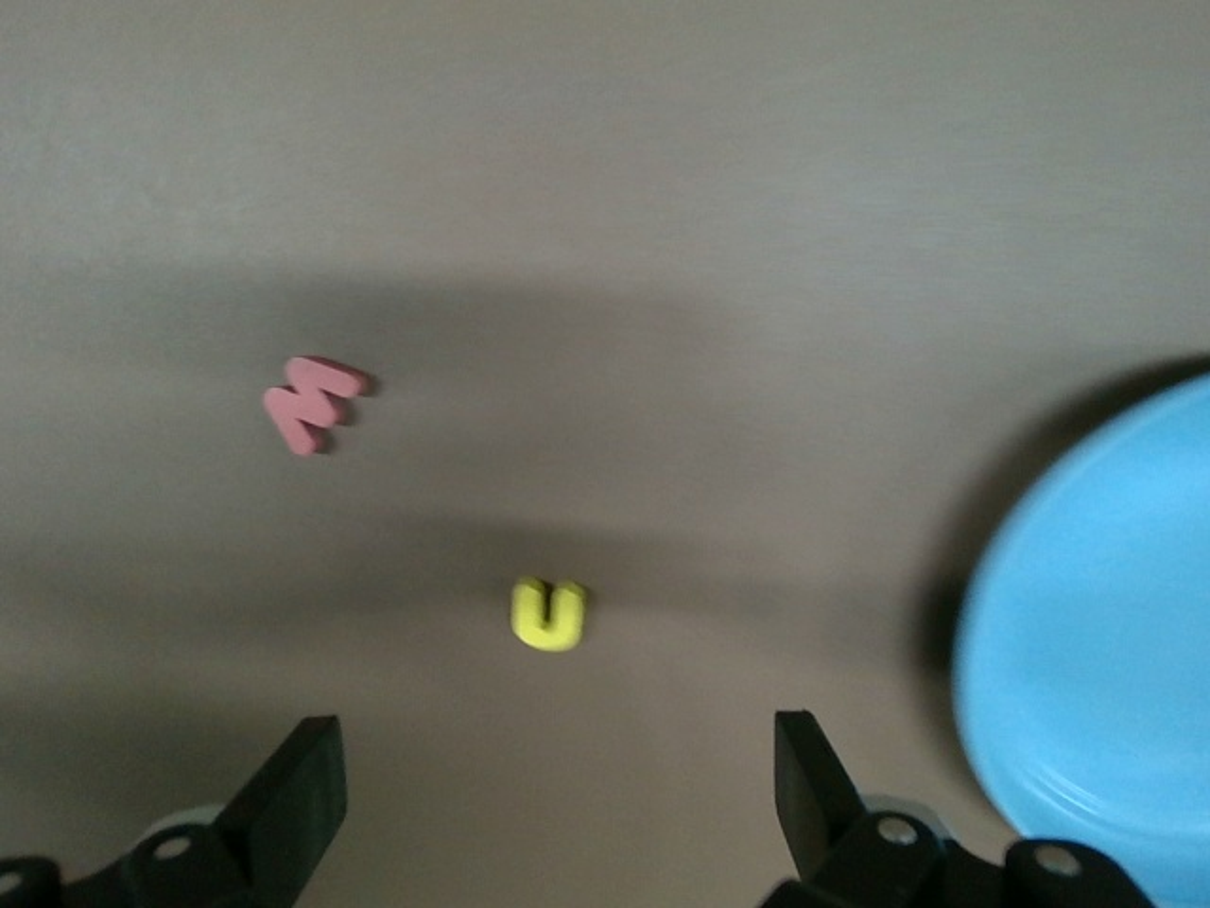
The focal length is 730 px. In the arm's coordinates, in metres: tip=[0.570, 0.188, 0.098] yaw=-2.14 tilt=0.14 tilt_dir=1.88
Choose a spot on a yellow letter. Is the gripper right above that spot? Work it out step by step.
Yellow letter: at (549, 613)
Where the gripper would land: (602, 560)
Offset right in the picture ≈ -0.020 m
Offset up in the picture ≈ -0.021 m
Picture right, in the arm's axes = (cos(yaw), sin(yaw)) = (cos(-2.14), sin(-2.14)) = (-0.539, -0.842)
Picture up, in the arm's axes = (-sin(yaw), cos(yaw)) = (0.842, -0.539)
Move = offset right × picture right + offset up × picture up = -0.020 × (-0.539, -0.842) + (-0.021) × (0.842, -0.539) = (-0.007, 0.028) m
Goal = tip + move = (0.570, 0.188) + (-0.007, 0.028) = (0.563, 0.216) m
Distance to move = √((-0.007)² + 0.028²) = 0.029 m
Lined up (within 0.02 m)? 0.029 ≥ 0.02, so no
